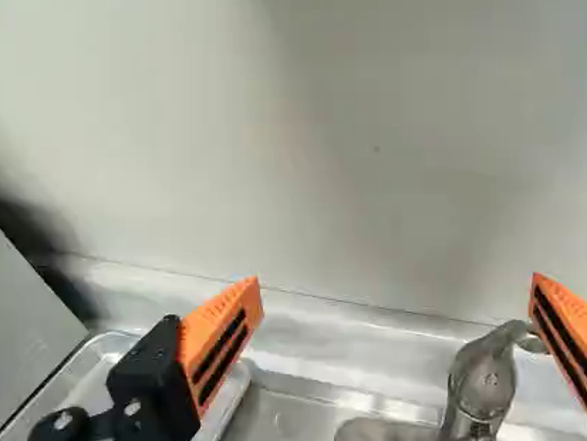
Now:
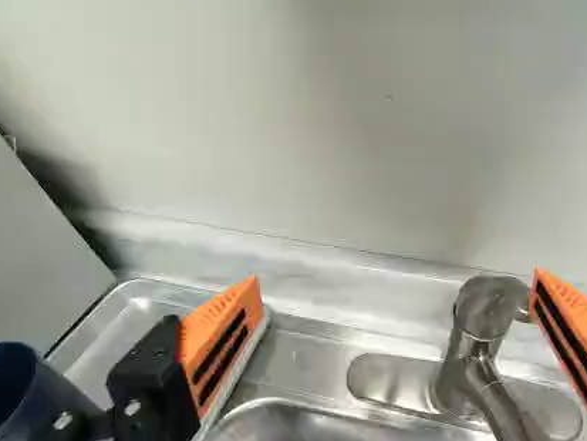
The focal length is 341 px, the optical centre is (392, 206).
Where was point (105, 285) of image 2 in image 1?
[76, 338]
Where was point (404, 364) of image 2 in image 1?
[397, 431]
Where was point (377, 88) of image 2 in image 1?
[365, 140]
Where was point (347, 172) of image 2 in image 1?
[334, 224]
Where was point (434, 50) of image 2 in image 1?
[424, 103]
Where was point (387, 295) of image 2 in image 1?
[378, 351]
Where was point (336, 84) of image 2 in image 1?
[321, 135]
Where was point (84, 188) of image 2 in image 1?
[55, 234]
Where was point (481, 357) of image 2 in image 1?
[480, 439]
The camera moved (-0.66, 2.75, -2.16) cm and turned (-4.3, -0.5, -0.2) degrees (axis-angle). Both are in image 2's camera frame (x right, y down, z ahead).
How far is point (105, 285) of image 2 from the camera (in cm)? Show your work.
Match in image 1: (76, 338)
Lens distortion: too large to triangulate
Estimated depth: about 45.8 cm
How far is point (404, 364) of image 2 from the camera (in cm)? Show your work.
Match in image 1: (397, 431)
Lens distortion: small
Corrected for the turn = (397, 431) rotated by (4.3, 0.5, 0.2) degrees = (399, 396)
Parallax in y = 396 - 364 = 32 px
Pixels from centre = 396 - 206 = 190 px
Depth = (focal length * move down - pixels from centre * move ahead) / parallax = (341 * 2.75 - 190 * (-2.16)) / 32 = (937.75 - (-410.4)) / 32 = 1348.15 / 32 = 42.1 cm
